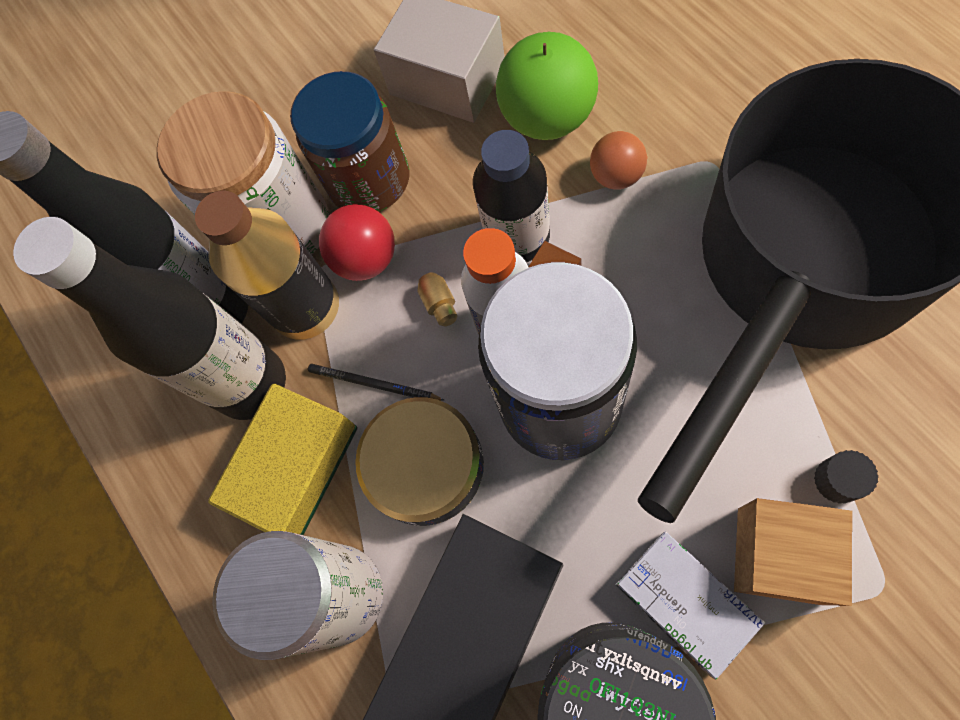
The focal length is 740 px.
Operator: Which is the more distant of the can at pixel 294,595 and the plug at pixel 437,298?
Robot: the plug
Operator: Compute the depth of the surface at 920,618 in camera coordinates. In cm, please.
Robot: Roughly 46.0 centimeters.
Operator: Given the sponge at pixel 283,463 and the surface at 297,602, return the one farther from the camera.
Robot: It would be the sponge at pixel 283,463.
Operator: Estimate the camera's range to the surface at 420,659. In cm, please.
Robot: I'd say 44.8 centimeters.
Operator: Estimate how far from the lens the surface at 454,141 is. In cm, please.
Robot: Approximately 60.9 centimeters.
Operator: Identify the one closer to the camera: the surface at 664,699 or the surface at 799,30.
Robot: It looks like the surface at 664,699 is nearer.
Operator: How far from the camera would you say the surface at 323,360 is? In cm, please.
Robot: Estimated at 56.2 centimeters.
